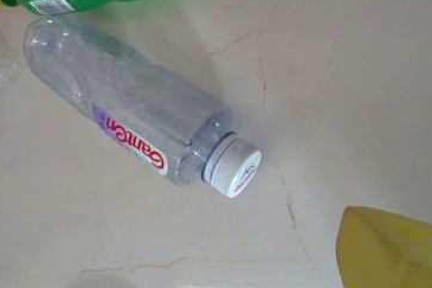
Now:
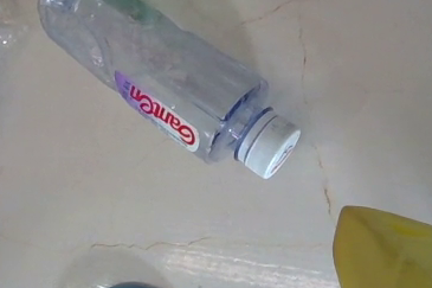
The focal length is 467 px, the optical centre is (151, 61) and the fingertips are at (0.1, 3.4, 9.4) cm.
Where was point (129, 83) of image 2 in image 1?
[105, 114]
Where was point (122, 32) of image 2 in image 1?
[98, 68]
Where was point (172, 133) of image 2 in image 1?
[144, 159]
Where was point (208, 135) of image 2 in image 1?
[176, 159]
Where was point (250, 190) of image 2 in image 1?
[220, 209]
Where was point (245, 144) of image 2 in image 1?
[210, 165]
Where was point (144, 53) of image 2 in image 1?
[118, 87]
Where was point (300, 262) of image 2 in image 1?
[270, 276]
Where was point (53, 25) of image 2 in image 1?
[38, 64]
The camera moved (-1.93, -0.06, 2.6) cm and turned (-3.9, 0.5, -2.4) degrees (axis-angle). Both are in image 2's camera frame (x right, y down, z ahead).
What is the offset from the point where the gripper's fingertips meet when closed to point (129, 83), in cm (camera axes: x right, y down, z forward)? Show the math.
Same point in image 1: (105, 114)
Lens distortion: small
Without the rotation = (105, 114) rotated by (3.9, -0.5, 2.4) degrees = (100, 80)
Disparity in x = 100 − 129 = -29 px
Pixels from centre = 100 − 151 = -51 px
Depth = (focal length × move right − pixels from centre × move ahead) / disparity = (467 × (-1.93) − (-51) × 2.6) / (-29) = (-901.31 − (-132.6)) / (-29) = -768.71 / (-29) = 26.5 cm
Right of the camera = (x − centre x) × depth / focal length = (129 − 151) × 26.5 / 467 = -1.2 cm
Down from the camera = (y − centre y) × depth / focal length = (83 − 61) × 26.5 / 467 = 1.2 cm
From the fingertips = (right, down, depth) − fingertips = (-1.2, 1.2, 26.5) − (0.1, 3.4, 9.4) = (-1.3, -2.2, 17.1) cm
Between the fingers? no
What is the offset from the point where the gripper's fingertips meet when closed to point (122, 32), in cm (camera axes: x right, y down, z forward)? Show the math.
Same point in image 1: (98, 68)
Lens distortion: small
Without the rotation = (98, 68) rotated by (3.9, -0.5, 2.4) degrees = (94, 34)
Disparity in x = 94 − 122 = -28 px
Pixels from centre = 94 − 151 = -57 px
Depth = (focal length × move right − pixels from centre × move ahead) / disparity = (467 × (-1.93) − (-57) × 2.6) / (-28) = (-901.31 − (-148.2)) / (-28) = -753.11 / (-28) = 26.9 cm
Right of the camera = (x − centre x) × depth / focal length = (122 − 151) × 26.9 / 467 = -1.7 cm
Down from the camera = (y − centre y) × depth / focal length = (32 − 61) × 26.9 / 467 = -1.7 cm
From the fingertips = (right, down, depth) − fingertips = (-1.7, -1.7, 26.9) − (0.1, 3.4, 9.4) = (-1.8, -5.1, 17.5) cm
Between the fingers? no
